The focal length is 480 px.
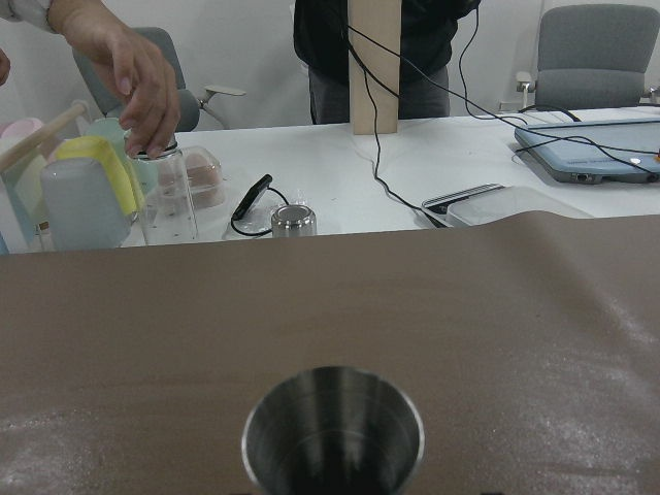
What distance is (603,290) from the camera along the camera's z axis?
0.361 meters

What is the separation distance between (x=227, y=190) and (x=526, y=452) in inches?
25.74

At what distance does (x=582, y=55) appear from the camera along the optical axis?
2001mm

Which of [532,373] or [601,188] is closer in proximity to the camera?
[532,373]

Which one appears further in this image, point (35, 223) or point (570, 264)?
point (35, 223)

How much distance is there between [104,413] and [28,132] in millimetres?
433

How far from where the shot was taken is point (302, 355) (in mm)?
316

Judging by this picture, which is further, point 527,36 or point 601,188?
point 527,36

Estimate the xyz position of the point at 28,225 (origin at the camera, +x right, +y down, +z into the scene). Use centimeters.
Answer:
(-30.9, -2.6, 49.0)

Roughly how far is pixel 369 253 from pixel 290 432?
0.282 m

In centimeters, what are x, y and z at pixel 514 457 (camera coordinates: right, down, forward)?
(9.4, 10.7, 24.6)

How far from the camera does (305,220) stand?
0.594 m

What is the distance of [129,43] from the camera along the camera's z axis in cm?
44.3

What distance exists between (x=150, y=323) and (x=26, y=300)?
4.50 inches

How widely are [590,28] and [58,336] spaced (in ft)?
7.384

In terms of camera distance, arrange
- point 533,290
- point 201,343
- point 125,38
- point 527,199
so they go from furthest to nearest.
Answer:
point 527,199 > point 125,38 > point 533,290 > point 201,343

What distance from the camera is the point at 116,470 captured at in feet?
0.814

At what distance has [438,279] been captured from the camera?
0.380 metres

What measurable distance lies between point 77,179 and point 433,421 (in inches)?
15.50

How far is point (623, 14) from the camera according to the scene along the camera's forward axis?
6.179ft

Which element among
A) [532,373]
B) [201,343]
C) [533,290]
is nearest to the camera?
[532,373]

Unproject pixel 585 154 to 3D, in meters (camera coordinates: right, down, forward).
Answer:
(0.421, -0.159, 0.791)

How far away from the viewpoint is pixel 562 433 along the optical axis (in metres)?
0.257
